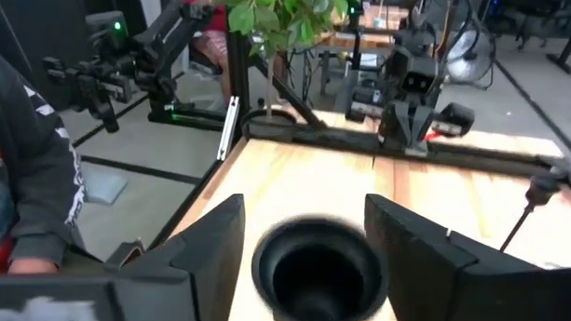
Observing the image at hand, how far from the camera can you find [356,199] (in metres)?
0.59

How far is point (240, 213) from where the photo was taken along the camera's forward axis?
0.09 metres

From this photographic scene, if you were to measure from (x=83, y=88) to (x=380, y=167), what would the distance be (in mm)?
649

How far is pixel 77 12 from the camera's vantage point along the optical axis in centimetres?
232.9

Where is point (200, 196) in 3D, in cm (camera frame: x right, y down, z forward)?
(-16.8, 7.2, 59.6)

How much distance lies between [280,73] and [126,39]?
363mm

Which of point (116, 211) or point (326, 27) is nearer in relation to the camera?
point (326, 27)

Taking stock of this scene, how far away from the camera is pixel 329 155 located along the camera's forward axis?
70.9cm

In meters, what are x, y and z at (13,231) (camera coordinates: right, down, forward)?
(-0.529, 0.138, 0.577)

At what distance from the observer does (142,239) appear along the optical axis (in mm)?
1541

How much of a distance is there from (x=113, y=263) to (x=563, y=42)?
212.18 inches

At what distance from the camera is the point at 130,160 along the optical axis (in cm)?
211.3

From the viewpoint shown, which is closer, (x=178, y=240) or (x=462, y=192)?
(x=178, y=240)

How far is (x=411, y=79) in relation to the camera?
44.6 cm

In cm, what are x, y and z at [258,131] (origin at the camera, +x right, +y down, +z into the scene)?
(-6.2, -6.6, 69.1)

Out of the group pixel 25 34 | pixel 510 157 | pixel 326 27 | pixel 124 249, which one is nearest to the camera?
pixel 124 249

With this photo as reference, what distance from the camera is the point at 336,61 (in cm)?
333.8

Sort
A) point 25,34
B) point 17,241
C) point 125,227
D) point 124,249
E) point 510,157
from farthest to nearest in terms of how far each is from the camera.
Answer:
point 25,34 → point 125,227 → point 510,157 → point 17,241 → point 124,249

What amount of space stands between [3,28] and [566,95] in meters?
4.72

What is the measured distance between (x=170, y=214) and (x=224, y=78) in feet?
3.14

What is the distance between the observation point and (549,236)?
1.706 ft

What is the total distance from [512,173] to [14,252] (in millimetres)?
1027

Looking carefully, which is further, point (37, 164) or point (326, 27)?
point (37, 164)
